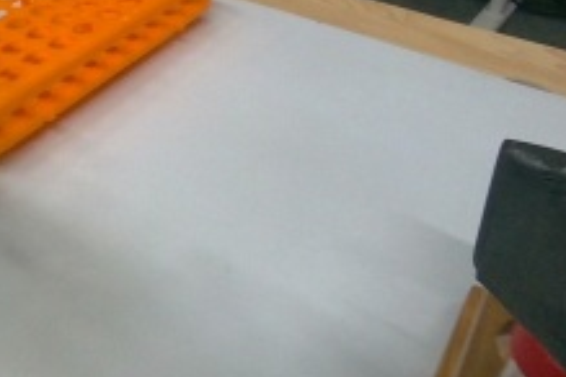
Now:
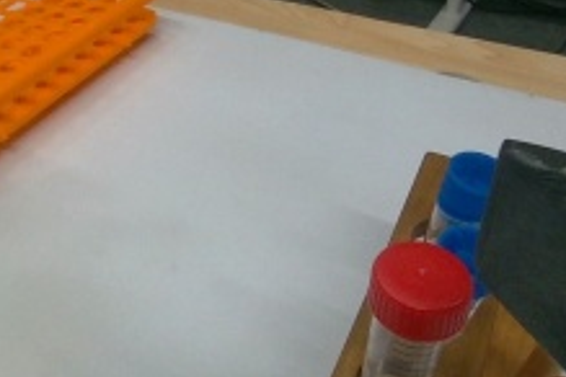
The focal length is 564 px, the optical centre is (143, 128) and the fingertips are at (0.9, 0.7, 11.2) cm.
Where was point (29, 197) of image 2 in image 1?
[75, 183]
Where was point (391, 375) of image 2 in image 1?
out of view
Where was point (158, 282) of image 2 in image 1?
[210, 284]
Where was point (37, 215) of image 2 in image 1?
[83, 202]
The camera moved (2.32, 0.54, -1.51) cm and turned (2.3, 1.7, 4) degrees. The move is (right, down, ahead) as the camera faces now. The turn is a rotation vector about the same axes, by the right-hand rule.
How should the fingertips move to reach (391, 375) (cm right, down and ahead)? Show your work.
Match in image 1: out of view, so can't triangulate
Estimated depth ≈ 13.7 cm
Right of the camera = (x - centre x) * depth / focal length = (391 - 143) * 13.7 / 564 = 6.0 cm
Down from the camera = (y - centre y) * depth / focal length = (375 - 128) * 13.7 / 564 = 6.0 cm
Offset = (right, down, depth) - fingertips = (6.0, 6.0, 13.7) - (0.9, 0.7, 11.2) = (5.1, 5.3, 2.5) cm
Between the fingers? no
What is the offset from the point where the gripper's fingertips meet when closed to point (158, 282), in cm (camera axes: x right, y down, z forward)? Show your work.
Match in image 1: (210, 284)
Lens distortion: small
With the camera's turn undone = (210, 284) rotated by (-2.3, -1.7, -4) degrees = (205, 304)
Parallax in x = 205 - 158 = 47 px
Pixels from centre = 205 - 143 = 62 px
Depth = (focal length * move right - pixels from centre * move ahead) / parallax = (564 * 2.32 - 62 * (-1.51)) / 47 = (1308.48 - (-93.62)) / 47 = 1402.1 / 47 = 29.8 cm
Right of the camera = (x - centre x) * depth / focal length = (158 - 143) * 29.8 / 564 = 0.8 cm
Down from the camera = (y - centre y) * depth / focal length = (282 - 128) * 29.8 / 564 = 8.1 cm
Offset = (right, down, depth) - fingertips = (0.8, 8.1, 29.8) - (0.9, 0.7, 11.2) = (-0.1, 7.4, 18.6) cm
Between the fingers? no
